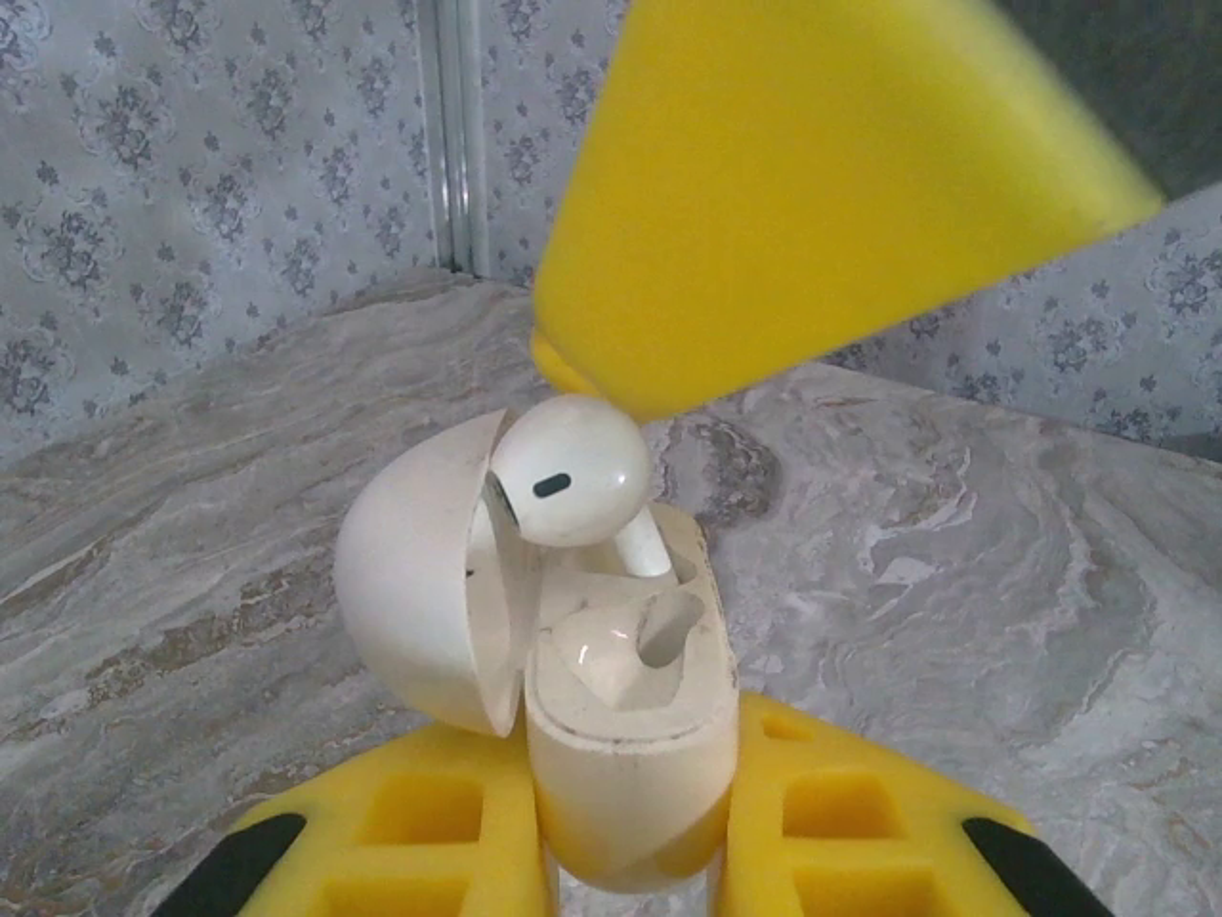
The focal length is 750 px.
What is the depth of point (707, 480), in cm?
47.0
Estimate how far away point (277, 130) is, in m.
0.582
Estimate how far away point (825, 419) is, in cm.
54.2
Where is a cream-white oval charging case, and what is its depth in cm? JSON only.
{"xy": [434, 568], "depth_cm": 6.1}
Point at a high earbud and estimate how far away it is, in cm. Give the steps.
Position in the image: (569, 467)
Edge pixels: (506, 506), (649, 479)
Size in the image = sqrt((649 - 506)**2 + (506 - 479)**2) = 146 px
Actual size ~ 1.5 cm
Depth = focal length * actual size / size in the image = 750 * 1.5 / 146 = 7.7 cm
